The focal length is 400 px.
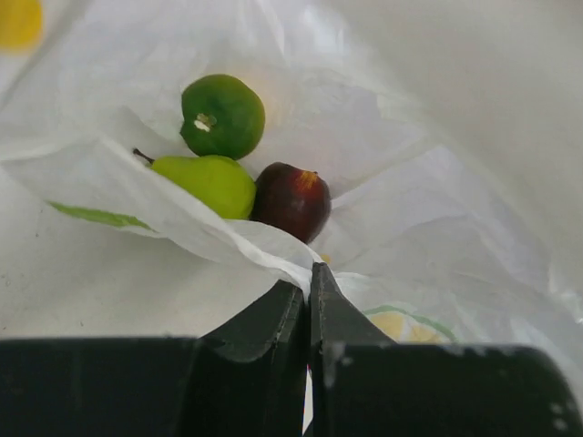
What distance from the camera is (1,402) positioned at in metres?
0.032

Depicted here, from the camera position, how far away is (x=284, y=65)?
1.124 feet

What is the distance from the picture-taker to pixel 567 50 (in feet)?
1.273

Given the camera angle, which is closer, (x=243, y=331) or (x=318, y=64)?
(x=243, y=331)

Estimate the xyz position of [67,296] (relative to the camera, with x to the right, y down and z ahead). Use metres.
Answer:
(-0.158, 0.055, 0.291)

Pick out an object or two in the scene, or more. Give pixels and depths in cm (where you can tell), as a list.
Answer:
- green round fruit (221, 116): 28.8 cm
- plastic bag (214, 232)
- yellow-green pear (211, 184): 26.5 cm
- dark maroon round fruit (293, 200): 27.9 cm

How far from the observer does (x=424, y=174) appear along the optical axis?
0.356 m

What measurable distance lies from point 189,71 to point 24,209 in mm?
156

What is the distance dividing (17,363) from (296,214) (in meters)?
0.247

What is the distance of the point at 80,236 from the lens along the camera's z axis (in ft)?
1.008

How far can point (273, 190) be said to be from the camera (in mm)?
282

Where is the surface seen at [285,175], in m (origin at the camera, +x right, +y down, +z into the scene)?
(-0.004, -0.031, 0.286)

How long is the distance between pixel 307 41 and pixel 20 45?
0.704 ft

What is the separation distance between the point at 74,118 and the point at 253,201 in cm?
14.3

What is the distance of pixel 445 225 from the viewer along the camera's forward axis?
1.141 feet

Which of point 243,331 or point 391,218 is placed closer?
point 243,331

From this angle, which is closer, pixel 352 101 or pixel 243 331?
pixel 243 331

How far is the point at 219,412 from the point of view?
0.040 m
